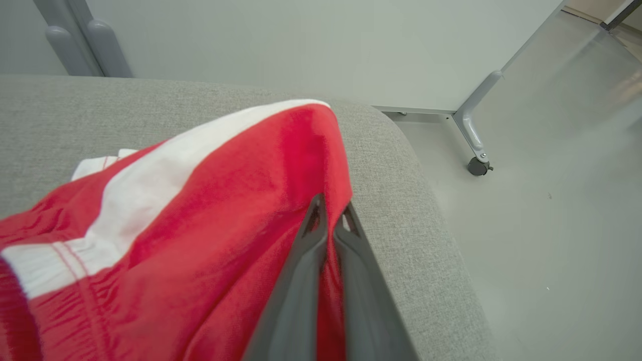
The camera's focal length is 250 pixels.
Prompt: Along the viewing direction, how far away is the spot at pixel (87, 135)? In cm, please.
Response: 14.0

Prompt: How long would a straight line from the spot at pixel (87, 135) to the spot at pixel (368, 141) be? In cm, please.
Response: 19.6

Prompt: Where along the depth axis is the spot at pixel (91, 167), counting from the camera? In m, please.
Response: 0.133

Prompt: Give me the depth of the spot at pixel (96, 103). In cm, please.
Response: 15.3

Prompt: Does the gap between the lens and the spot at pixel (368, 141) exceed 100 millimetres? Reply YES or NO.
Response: YES.

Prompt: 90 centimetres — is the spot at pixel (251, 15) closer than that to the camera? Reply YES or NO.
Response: YES.

